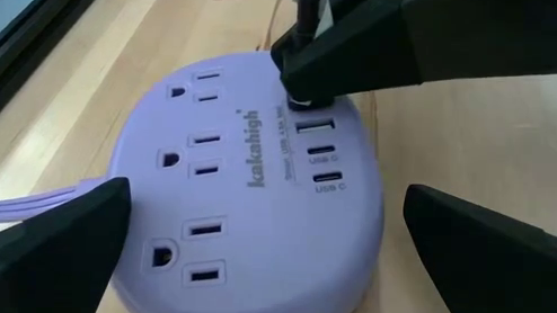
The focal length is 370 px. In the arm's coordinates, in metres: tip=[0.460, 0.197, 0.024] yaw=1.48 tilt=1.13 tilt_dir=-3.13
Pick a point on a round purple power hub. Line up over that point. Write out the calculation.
Round purple power hub: at (246, 188)
Going straight down, the gripper lands at: (272, 202)
Error right in the image ≈ -0.008 m
Error up in the image ≈ 0.006 m
Image right, in the arm's axes = (cos(yaw), sin(yaw)) = (cos(1.48), sin(1.48)) = (0.091, 0.996)
Image up, in the arm's axes = (-sin(yaw), cos(yaw)) = (-0.996, 0.091)
Move = error right * image right + error up * image up = -0.008 * (0.091, 0.996) + 0.006 * (-0.996, 0.091) = (-0.007, -0.007) m
New position = tip + move = (0.460, 0.197) + (-0.007, -0.007) = (0.453, 0.190) m
Length of the move = sqrt((-0.007)^2 + (-0.007)^2) = 0.010 m
Lined up before moving (within 0.02 m)? 0.010 < 0.02, so yes
